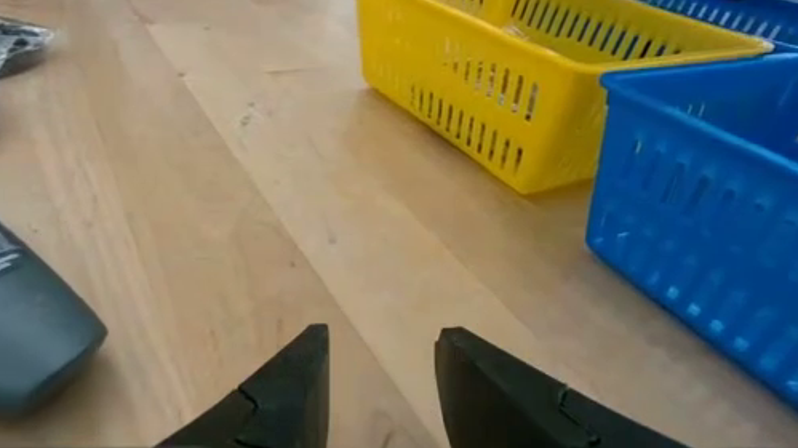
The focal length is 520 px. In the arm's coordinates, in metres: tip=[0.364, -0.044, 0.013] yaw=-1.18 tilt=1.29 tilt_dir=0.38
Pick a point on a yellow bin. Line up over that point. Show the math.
Yellow bin: pixel (493, 42)
Going straight down, the gripper lands at: (370, 407)
Error right in the picture ≈ 0.045 m
Error up in the picture ≈ 0.115 m
Picture right, in the arm's axes = (cos(yaw), sin(yaw)) = (cos(-1.18), sin(-1.18)) = (0.381, -0.925)
Picture up, in the arm's axes = (-sin(yaw), cos(yaw)) = (0.925, 0.381)
Move = error right × picture right + error up × picture up = 0.045 × (0.381, -0.925) + 0.115 × (0.925, 0.381) = (0.124, 0.002) m
Target = tip + move = (0.364, -0.044) + (0.124, 0.002) = (0.488, -0.042) m
Length of the move = √(0.124² + 0.002²) = 0.124 m
Lined up to begin with (within 0.02 m)? 0.124 ≥ 0.02, so no
